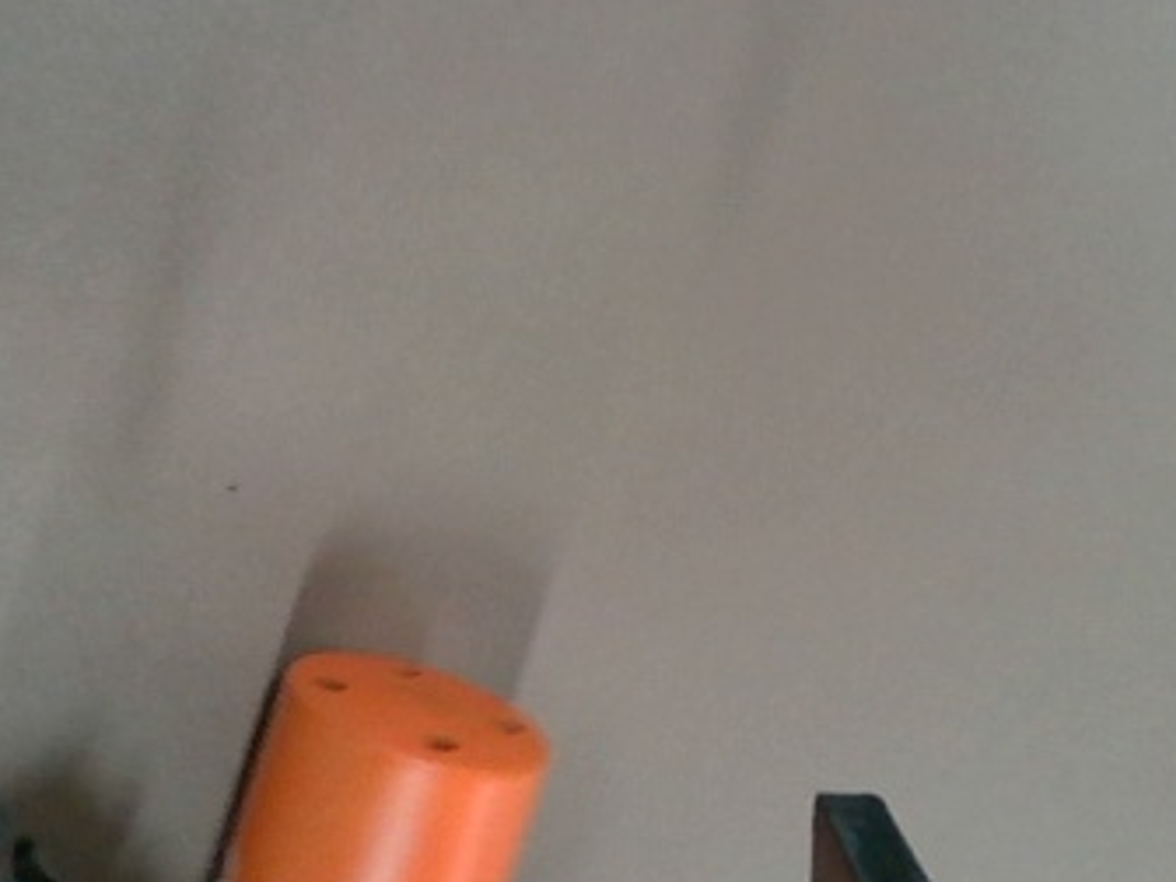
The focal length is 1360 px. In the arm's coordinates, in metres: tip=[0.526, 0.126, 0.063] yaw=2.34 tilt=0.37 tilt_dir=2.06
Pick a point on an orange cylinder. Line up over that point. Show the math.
Orange cylinder: pixel (397, 775)
Going straight down, the gripper lands at: (290, 607)
Error right in the image ~ 0.007 m
Error up in the image ~ -0.013 m
Image right, in the arm's axes = (cos(yaw), sin(yaw)) = (cos(2.34), sin(2.34)) = (-0.696, 0.718)
Image up, in the arm's axes = (-sin(yaw), cos(yaw)) = (-0.718, -0.696)
Move = error right * image right + error up * image up = 0.007 * (-0.696, 0.718) + (-0.013) * (-0.718, -0.696) = (0.004, 0.014) m
New position = tip + move = (0.526, 0.126) + (0.004, 0.014) = (0.530, 0.140) m
Length of the move = sqrt(0.004**2 + 0.014**2) = 0.015 m
Lined up to begin with (within 0.02 m)? 0.015 < 0.02, so yes
